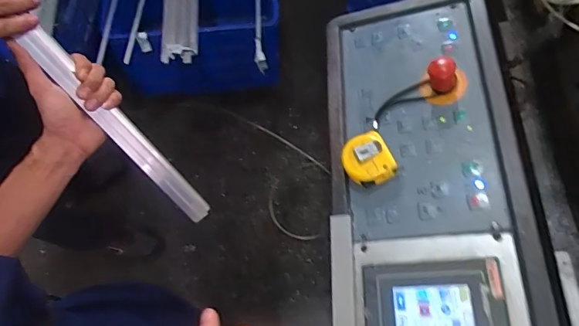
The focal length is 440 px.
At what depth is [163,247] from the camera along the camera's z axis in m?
1.366

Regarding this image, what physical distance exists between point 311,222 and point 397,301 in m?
1.016

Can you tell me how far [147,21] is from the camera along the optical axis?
1436 millimetres

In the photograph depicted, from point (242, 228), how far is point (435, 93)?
1048 mm

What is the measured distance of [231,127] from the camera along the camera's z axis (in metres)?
1.664

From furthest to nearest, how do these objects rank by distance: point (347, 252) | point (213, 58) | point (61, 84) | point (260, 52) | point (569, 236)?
point (213, 58) → point (260, 52) → point (569, 236) → point (347, 252) → point (61, 84)

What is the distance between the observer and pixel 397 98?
2.116 feet

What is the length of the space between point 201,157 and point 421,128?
111.4cm

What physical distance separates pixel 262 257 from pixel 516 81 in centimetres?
95.3

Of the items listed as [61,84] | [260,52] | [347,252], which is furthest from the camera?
[260,52]

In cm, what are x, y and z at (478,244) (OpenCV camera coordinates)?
(22.8, 9.8, 52.8)

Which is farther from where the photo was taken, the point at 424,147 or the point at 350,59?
the point at 350,59

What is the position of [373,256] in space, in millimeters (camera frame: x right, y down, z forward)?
(110, 122, 571)

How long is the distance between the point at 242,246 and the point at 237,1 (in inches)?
37.64

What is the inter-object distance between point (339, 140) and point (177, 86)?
112.8 cm

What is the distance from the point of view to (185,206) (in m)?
0.600

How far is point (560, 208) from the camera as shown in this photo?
3.293 ft

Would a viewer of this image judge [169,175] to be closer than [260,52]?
Yes

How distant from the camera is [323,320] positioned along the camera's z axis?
1411 mm

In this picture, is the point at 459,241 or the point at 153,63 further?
the point at 153,63

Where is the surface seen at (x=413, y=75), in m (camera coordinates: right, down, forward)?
(0.185, -0.131, 0.650)

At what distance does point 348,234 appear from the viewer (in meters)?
0.583

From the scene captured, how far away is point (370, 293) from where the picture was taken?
538 millimetres
